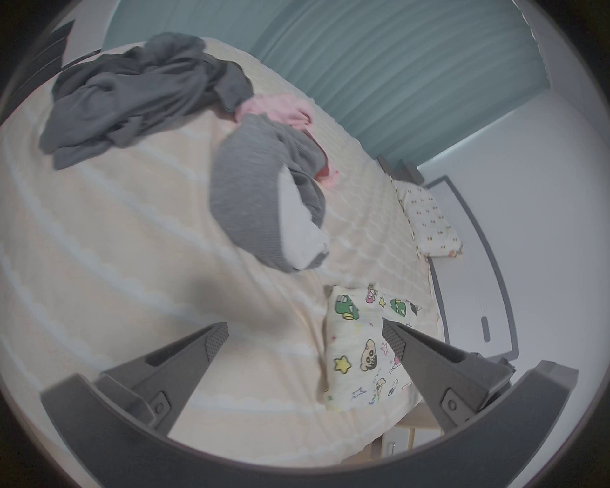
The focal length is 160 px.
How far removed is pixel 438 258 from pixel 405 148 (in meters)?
1.075

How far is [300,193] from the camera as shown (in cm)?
23.1

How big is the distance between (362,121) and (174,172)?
4.889ft

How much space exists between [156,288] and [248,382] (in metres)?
0.132

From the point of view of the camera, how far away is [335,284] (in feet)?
0.896

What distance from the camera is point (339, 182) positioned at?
463 mm

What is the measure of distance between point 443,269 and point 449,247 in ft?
0.575

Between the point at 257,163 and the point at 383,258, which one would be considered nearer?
the point at 257,163

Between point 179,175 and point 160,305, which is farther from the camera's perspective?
point 179,175

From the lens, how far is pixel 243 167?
162mm

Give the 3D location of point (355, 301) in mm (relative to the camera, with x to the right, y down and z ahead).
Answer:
(80, 90, 243)

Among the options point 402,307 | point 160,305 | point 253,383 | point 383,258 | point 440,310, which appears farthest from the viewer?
point 440,310

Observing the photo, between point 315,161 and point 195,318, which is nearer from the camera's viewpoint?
point 195,318

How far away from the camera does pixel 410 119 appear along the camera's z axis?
3.417ft

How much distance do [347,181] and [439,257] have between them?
995 millimetres

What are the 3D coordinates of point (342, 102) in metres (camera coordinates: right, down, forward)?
(0.298, -1.096, 1.010)

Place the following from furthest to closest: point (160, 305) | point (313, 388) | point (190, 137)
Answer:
1. point (190, 137)
2. point (313, 388)
3. point (160, 305)

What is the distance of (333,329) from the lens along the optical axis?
0.201 m

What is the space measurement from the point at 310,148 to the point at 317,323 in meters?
0.293

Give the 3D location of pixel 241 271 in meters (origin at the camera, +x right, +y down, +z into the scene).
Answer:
(-0.072, 0.032, 0.181)

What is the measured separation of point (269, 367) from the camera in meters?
0.155

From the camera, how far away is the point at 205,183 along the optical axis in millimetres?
188

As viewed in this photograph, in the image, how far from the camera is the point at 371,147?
1341mm
